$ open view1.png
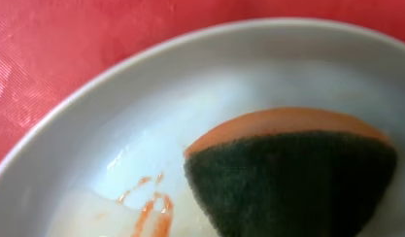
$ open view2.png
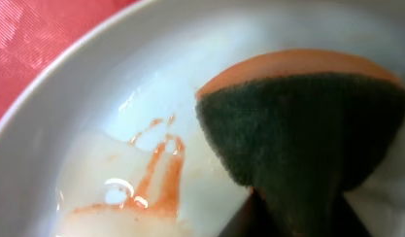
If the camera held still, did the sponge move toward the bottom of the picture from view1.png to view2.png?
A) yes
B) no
B
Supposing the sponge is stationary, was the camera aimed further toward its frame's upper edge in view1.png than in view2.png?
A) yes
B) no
A
